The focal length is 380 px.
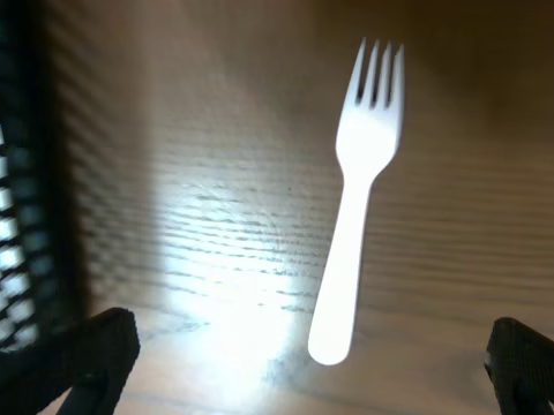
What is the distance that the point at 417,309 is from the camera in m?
0.191

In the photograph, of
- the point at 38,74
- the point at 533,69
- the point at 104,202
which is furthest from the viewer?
the point at 104,202

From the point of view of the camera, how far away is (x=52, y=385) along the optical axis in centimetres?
7.2

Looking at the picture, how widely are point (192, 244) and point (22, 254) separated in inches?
2.73

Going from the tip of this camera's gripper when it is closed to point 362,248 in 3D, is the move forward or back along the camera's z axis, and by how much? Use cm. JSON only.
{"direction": "forward", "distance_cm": 8.8}

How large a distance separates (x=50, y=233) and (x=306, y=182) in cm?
12.1

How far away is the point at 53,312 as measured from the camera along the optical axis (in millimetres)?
189

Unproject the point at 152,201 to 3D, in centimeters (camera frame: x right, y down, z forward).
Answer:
(-5.9, -0.3, 18.6)

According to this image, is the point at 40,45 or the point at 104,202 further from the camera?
the point at 104,202

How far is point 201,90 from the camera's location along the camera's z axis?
0.546 ft

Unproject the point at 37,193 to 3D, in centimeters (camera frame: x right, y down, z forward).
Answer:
(-10.4, -0.6, 17.2)

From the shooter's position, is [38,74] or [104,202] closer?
[38,74]

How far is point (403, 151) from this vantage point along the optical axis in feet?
0.542

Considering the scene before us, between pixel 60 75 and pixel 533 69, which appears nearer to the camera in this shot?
pixel 533 69

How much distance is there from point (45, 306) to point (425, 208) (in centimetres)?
18.4

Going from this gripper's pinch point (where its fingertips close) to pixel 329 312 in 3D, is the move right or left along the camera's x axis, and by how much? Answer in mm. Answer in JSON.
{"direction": "right", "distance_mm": 20}

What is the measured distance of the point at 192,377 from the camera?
22.1 cm

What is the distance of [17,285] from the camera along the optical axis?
0.165 m

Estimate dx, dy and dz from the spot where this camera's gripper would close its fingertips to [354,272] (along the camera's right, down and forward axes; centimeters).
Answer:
(3.2, -0.1, 9.3)

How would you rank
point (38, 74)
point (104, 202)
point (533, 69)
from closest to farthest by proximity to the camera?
point (533, 69), point (38, 74), point (104, 202)

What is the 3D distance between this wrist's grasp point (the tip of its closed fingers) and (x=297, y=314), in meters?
0.107

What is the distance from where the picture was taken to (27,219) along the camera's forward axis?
0.167 meters

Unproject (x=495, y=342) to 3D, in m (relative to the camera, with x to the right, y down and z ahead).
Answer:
(0.054, 0.033, 0.087)

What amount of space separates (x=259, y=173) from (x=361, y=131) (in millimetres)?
51

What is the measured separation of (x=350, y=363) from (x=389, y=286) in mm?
53

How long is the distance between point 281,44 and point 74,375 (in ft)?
0.444

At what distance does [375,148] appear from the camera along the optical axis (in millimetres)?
166
